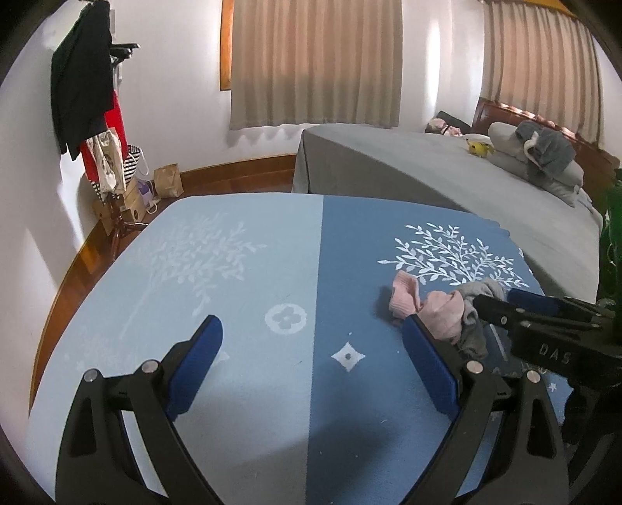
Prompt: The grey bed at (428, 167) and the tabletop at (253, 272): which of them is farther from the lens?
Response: the grey bed

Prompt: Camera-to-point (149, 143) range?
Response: 1.43m

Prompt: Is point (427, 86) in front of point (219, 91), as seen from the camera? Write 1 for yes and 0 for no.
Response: 0

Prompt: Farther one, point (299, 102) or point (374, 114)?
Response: point (374, 114)

